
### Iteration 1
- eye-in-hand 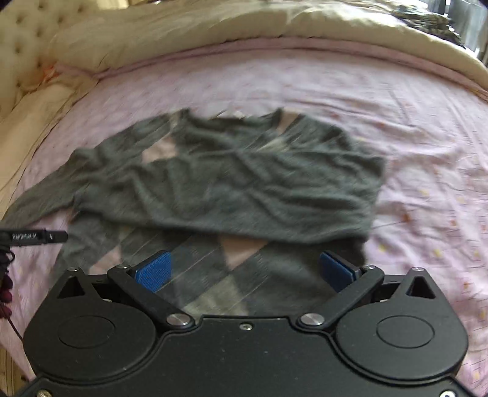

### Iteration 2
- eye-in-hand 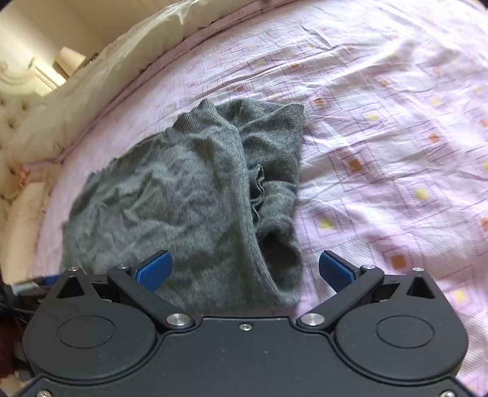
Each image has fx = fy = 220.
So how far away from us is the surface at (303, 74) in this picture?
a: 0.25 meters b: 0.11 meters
a: 0.25 meters
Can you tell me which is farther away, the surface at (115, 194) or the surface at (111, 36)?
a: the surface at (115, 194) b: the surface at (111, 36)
b: the surface at (111, 36)
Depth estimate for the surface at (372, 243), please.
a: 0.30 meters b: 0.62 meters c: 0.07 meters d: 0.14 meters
d: 0.14 meters
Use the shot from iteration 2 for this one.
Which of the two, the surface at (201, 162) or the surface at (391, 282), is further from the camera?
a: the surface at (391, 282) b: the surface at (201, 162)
b: the surface at (201, 162)
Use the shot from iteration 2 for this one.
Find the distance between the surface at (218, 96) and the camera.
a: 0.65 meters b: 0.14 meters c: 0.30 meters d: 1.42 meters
c: 0.30 meters
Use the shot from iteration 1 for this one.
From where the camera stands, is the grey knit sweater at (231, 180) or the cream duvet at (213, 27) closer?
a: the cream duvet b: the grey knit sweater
b: the grey knit sweater
